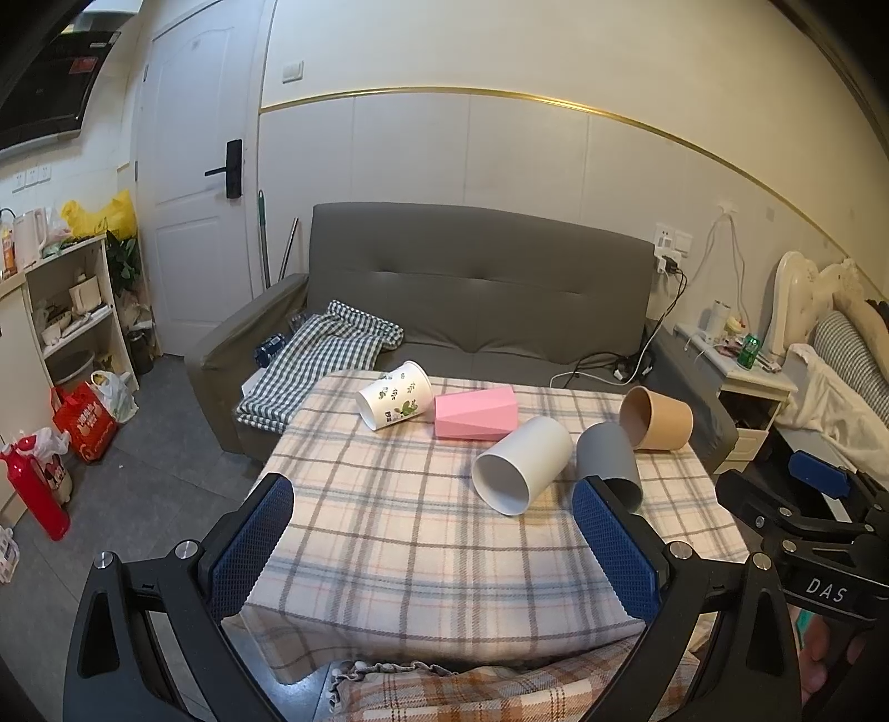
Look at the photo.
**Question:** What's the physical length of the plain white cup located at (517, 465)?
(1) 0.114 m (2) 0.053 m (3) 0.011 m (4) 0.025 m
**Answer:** 1

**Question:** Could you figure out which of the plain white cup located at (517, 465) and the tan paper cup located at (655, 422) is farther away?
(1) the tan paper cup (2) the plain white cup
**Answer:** 1

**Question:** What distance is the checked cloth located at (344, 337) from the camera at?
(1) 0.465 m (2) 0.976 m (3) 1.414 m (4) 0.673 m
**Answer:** 2

